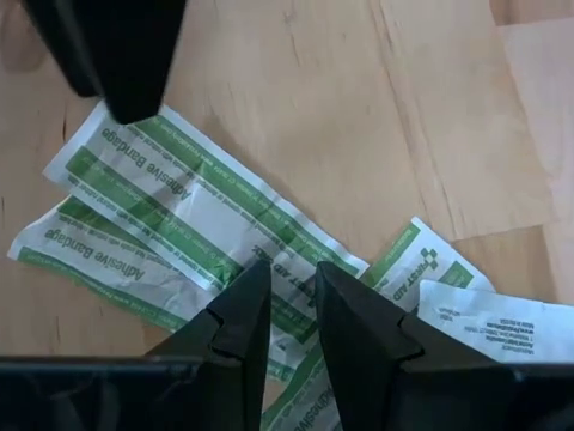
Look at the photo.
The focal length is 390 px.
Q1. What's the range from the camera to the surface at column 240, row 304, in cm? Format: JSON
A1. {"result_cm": 7.8}

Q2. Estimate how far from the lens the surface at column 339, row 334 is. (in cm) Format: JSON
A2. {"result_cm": 8.5}

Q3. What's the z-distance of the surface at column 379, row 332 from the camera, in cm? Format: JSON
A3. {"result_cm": 6.8}

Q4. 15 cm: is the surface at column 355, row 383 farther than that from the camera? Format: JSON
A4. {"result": false}

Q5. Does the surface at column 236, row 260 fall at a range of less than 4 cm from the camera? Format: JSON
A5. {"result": false}

